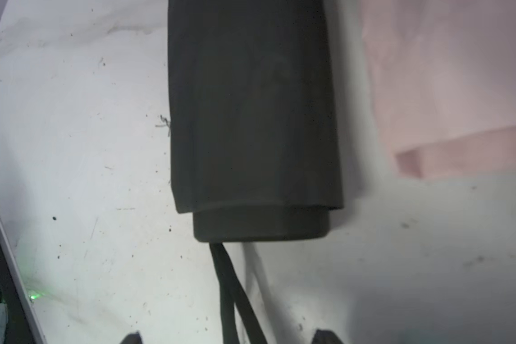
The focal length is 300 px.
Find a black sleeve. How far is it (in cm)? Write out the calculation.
Position in the image: (250, 67)
Edges: (168, 78), (332, 72)
Size in the image = sqrt((332 - 168)^2 + (78 - 72)^2) = 164 px
True size: about 6.6 cm
Distance = focal length * true size / size in the image = 300 * 6.6 / 164 = 12.1 cm
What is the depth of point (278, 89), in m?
0.104
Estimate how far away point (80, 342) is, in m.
0.188
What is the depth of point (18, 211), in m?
0.257
